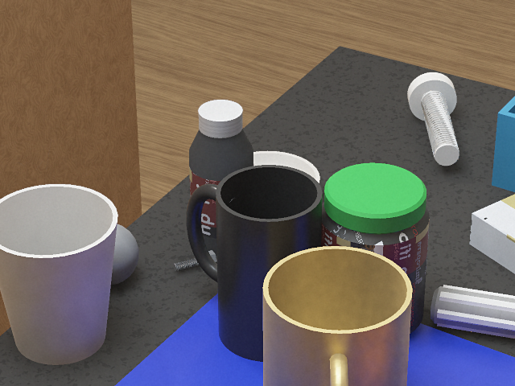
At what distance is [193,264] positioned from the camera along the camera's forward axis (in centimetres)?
110.3

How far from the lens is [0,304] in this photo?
145.1cm

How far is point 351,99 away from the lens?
131.2cm

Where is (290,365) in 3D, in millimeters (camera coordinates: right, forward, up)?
(19, 908, -98)

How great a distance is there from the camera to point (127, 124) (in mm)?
1562

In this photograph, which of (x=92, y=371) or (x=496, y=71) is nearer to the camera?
(x=92, y=371)

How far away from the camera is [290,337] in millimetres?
897

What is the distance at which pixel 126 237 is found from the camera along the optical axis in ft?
3.526

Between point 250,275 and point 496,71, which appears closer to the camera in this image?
point 250,275

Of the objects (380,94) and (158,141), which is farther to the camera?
(158,141)

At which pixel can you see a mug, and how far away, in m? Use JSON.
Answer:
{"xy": [253, 242], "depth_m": 0.972}

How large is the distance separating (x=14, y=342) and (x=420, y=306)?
0.265 meters

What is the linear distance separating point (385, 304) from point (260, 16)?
2251 millimetres

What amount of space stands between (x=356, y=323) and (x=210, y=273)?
0.122 metres

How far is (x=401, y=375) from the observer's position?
0.928 metres

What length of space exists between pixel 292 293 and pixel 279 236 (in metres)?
0.036

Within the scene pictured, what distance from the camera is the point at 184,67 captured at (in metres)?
2.986

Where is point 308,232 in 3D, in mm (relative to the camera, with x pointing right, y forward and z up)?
(31, 979, -24)
